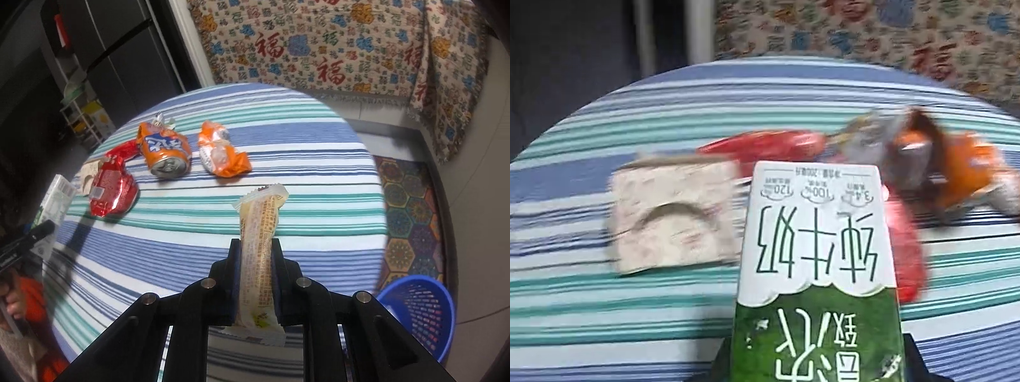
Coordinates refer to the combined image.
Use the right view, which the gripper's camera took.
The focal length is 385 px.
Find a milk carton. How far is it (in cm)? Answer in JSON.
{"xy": [817, 308], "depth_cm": 10.5}
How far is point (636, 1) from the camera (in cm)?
73.1
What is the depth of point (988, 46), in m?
0.852
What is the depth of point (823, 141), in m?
0.314
